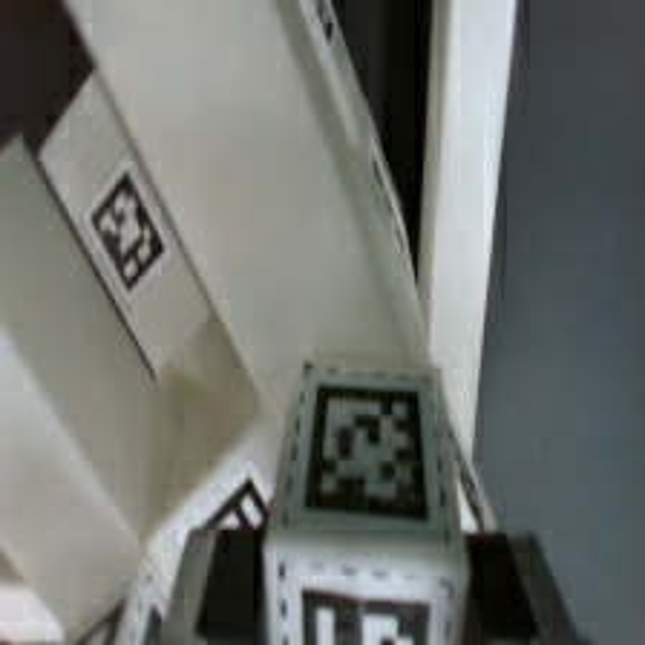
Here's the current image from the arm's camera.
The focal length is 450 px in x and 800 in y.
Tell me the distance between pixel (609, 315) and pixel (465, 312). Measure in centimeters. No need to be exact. about 8 cm
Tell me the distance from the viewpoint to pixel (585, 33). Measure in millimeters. about 172 mm
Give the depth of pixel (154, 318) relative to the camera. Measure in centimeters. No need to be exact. about 17 cm
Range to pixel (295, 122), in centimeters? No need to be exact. about 8 cm
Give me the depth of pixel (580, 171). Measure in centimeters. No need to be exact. about 19 cm
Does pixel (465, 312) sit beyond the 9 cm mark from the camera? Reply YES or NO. YES
